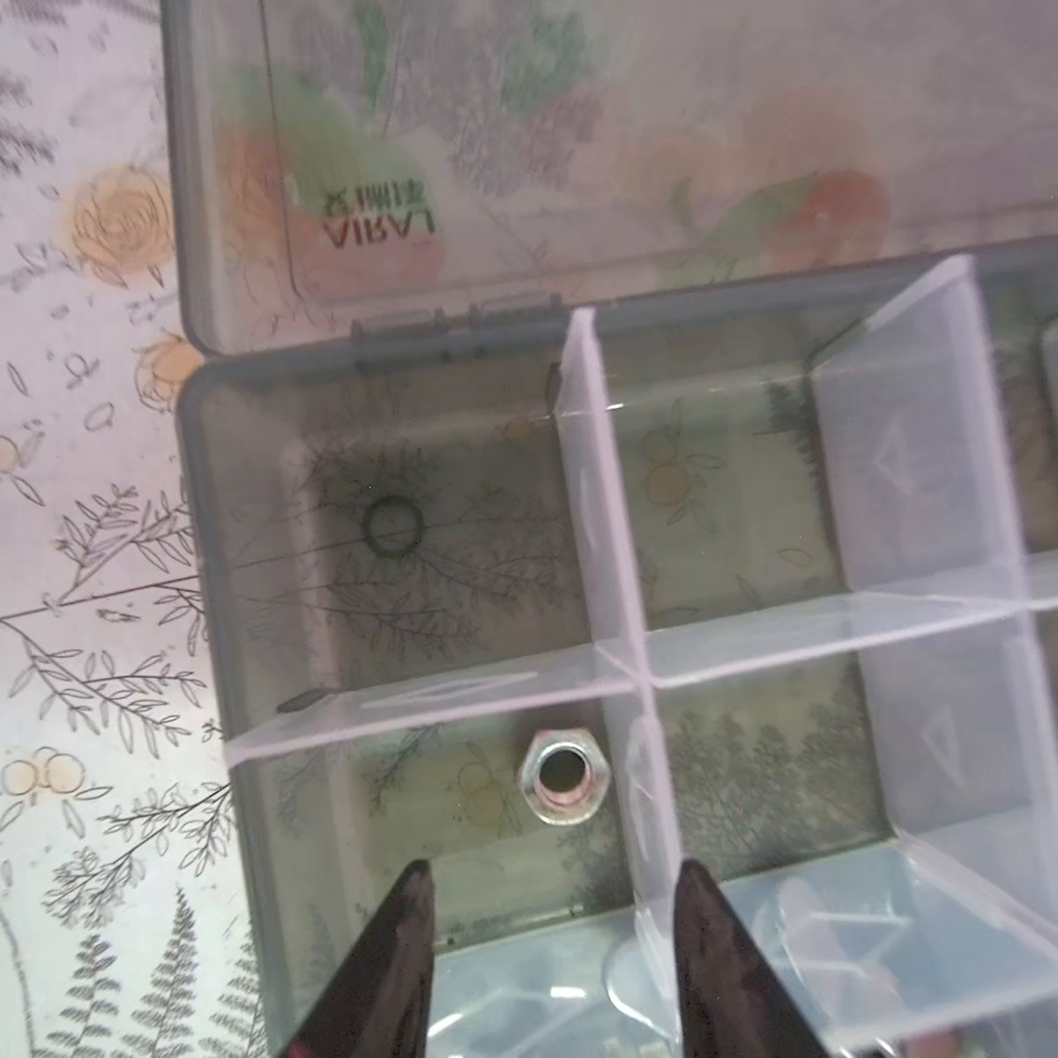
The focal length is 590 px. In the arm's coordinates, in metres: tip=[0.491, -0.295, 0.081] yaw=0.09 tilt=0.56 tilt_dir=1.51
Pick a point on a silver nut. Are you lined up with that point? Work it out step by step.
Silver nut: pixel (567, 769)
Spot straight below the gripper: (533, 798)
Offset right in the picture ~ 0.008 m
Offset up in the picture ~ 0.004 m
Picture right, in the arm's axes = (cos(yaw), sin(yaw)) = (cos(0.09), sin(0.09)) = (0.996, 0.090)
Picture up, in the arm's axes = (-sin(yaw), cos(yaw)) = (-0.090, 0.996)
Move = offset right * picture right + offset up * picture up = 0.008 * (0.996, 0.090) + 0.004 * (-0.090, 0.996) = (0.008, 0.005) m
Goal = tip + move = (0.491, -0.295) + (0.008, 0.005) = (0.499, -0.290) m
Length of the move = sqrt(0.008**2 + 0.005**2) = 0.009 m
Lined up (within 0.02 m)? 0.009 < 0.02, so yes
